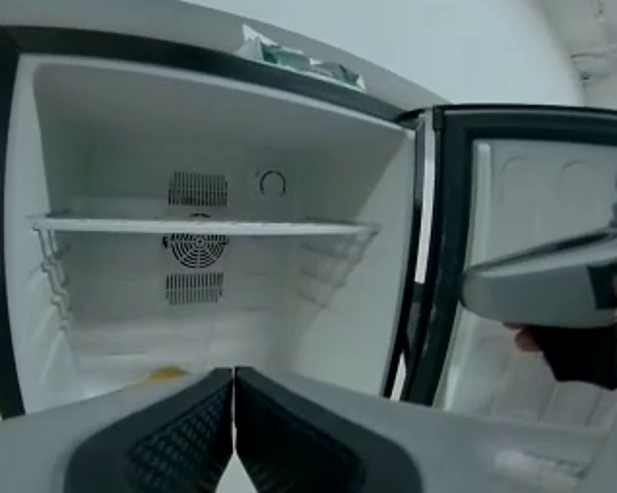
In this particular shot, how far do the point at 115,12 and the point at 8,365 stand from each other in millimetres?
581

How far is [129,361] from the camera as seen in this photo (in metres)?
0.372

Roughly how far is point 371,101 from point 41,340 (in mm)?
386

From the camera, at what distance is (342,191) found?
413 millimetres

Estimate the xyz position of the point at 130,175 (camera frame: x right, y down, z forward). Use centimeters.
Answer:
(-23.6, -9.6, 33.8)

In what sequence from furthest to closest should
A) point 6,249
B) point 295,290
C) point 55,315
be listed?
point 295,290
point 55,315
point 6,249

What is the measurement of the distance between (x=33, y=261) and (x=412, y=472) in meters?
0.257

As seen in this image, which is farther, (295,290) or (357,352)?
(295,290)

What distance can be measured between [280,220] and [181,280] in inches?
7.38

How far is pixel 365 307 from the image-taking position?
388mm

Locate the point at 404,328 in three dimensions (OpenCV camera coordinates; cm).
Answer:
(11.7, 9.9, 35.4)

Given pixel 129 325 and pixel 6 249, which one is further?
pixel 129 325

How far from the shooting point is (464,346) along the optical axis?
11.95 inches

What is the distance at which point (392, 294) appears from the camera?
1.161 feet

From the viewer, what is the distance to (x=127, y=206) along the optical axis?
341 mm

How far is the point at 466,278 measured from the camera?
0.159 m

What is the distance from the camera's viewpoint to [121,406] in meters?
0.067

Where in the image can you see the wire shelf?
(204, 228)
